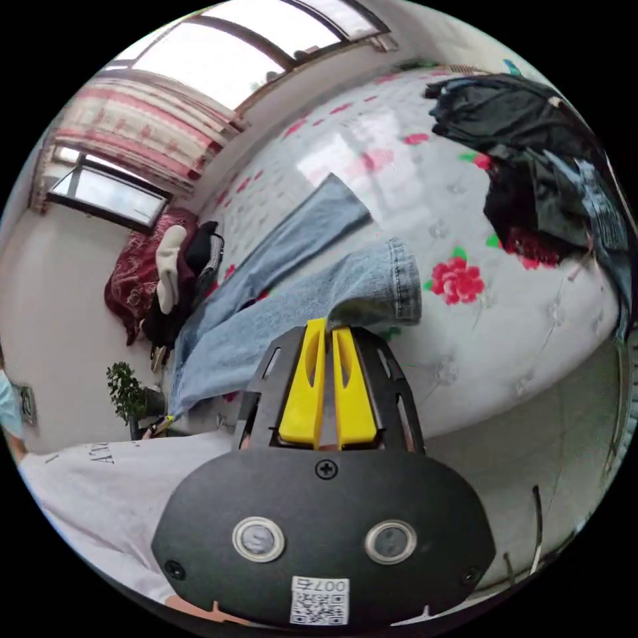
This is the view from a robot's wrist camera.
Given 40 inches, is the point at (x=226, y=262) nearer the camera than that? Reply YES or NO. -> YES
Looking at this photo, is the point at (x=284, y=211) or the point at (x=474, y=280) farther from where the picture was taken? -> point at (x=284, y=211)
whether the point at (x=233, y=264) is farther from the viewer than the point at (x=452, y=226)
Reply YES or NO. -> YES
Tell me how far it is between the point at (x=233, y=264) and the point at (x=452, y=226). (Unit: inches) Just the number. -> 24.7
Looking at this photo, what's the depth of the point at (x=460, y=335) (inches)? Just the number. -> 7.4
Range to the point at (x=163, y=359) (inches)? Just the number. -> 39.5
